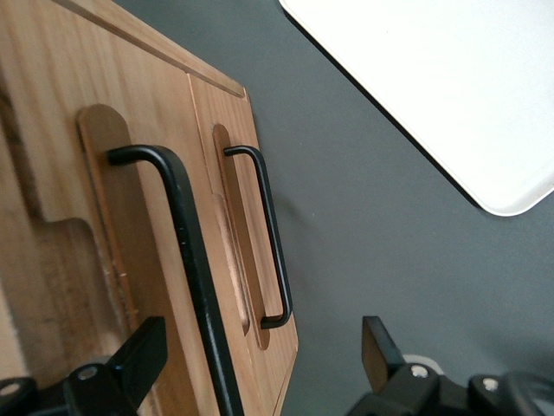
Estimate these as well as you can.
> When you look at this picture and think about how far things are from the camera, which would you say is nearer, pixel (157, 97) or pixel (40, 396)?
Pixel (40, 396).
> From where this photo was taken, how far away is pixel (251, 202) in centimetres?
~34.0 centimeters.
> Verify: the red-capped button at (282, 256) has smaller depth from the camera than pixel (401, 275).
I can't see the red-capped button here.
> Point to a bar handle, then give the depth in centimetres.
(186, 261), 15.4 centimeters
